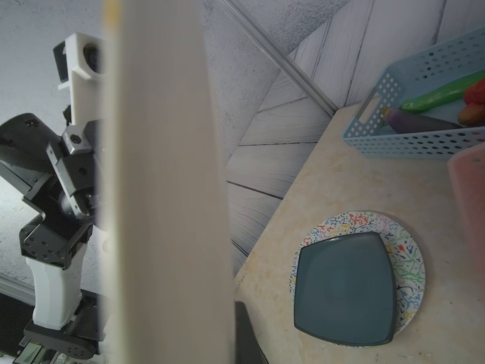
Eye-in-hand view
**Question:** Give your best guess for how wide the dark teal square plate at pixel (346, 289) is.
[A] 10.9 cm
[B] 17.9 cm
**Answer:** [B] 17.9 cm

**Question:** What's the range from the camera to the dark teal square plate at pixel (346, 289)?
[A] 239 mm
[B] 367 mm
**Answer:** [B] 367 mm

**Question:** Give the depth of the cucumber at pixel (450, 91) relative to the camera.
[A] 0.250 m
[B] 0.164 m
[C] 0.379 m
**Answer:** [C] 0.379 m

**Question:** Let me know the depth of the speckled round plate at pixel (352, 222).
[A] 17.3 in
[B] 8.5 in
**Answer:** [A] 17.3 in

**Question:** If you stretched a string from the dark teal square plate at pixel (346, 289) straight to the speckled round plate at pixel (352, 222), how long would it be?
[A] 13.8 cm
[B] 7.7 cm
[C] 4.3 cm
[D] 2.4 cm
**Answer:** [A] 13.8 cm

